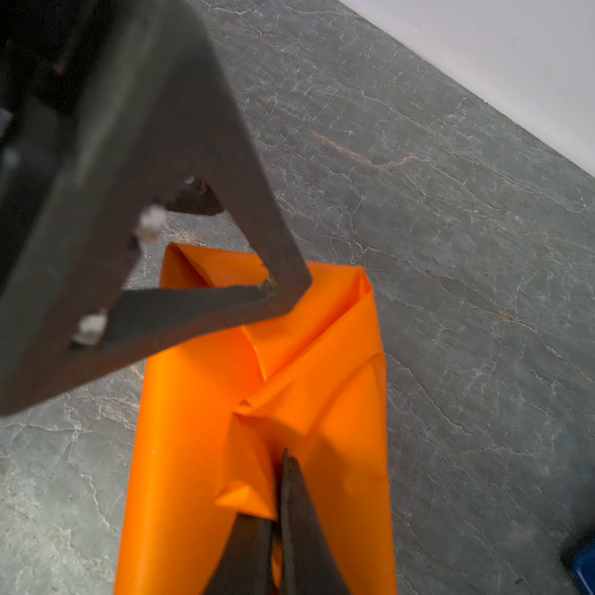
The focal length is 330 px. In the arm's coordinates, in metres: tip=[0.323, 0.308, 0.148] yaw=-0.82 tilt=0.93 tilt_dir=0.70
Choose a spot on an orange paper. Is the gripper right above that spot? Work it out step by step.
Orange paper: at (267, 387)
Where the gripper would land: (257, 469)
Gap right in the picture ≈ -0.001 m
Gap up in the picture ≈ 0.022 m
Picture right, in the arm's axes = (cos(yaw), sin(yaw)) = (cos(-0.82), sin(-0.82)) = (0.682, -0.731)
Picture up, in the arm's axes = (-sin(yaw), cos(yaw)) = (0.731, 0.682)
Move = gap right * picture right + gap up * picture up = -0.001 * (0.682, -0.731) + 0.022 * (0.731, 0.682) = (0.015, 0.016) m
New position = tip + move = (0.323, 0.308) + (0.015, 0.016) = (0.338, 0.324) m
Distance to move = sqrt(0.015^2 + 0.016^2) = 0.022 m
Lined up (within 0.02 m)? 0.022 >= 0.02, so no
